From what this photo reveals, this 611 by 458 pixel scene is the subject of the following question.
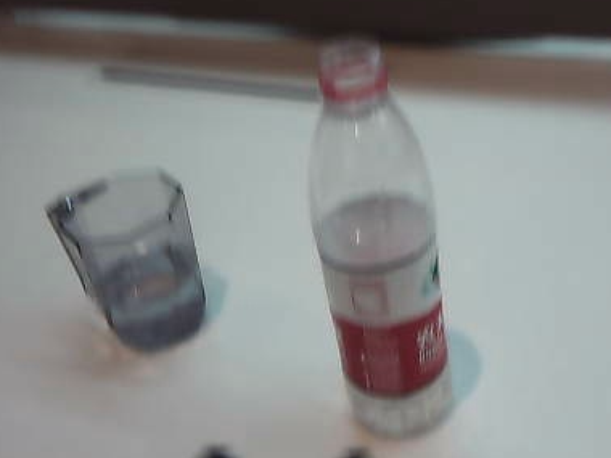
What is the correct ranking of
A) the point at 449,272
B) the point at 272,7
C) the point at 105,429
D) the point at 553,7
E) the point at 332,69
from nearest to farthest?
the point at 332,69, the point at 105,429, the point at 449,272, the point at 553,7, the point at 272,7

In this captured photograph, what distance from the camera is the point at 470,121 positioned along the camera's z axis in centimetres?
70.1

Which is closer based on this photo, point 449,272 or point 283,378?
point 283,378

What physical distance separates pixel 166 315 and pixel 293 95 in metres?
0.369

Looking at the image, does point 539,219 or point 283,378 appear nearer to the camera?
point 283,378

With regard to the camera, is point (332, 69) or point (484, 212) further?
point (484, 212)

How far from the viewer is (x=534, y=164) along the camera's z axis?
2.043 ft

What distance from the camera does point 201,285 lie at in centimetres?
54.0

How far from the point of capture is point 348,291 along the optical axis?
0.372 meters

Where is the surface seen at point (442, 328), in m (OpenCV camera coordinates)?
(0.077, 0.056, 0.408)

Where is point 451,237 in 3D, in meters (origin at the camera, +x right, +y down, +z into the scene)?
(0.114, 0.006, 0.567)

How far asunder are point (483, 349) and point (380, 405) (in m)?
0.094

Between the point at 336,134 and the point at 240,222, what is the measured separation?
1.014 feet

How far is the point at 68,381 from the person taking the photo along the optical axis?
0.523m

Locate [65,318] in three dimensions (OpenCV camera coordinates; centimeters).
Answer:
(-18.2, 6.8, 57.8)

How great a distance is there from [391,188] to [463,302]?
19.6 cm

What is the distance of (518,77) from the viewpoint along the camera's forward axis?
2.466 ft

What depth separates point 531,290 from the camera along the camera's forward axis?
0.506m

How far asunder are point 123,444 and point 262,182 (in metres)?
0.283

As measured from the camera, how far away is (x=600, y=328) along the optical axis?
46.7 centimetres

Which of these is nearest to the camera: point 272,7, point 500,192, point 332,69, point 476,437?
point 332,69

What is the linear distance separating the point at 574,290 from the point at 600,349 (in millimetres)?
55

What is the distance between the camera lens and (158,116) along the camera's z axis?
2.717 feet
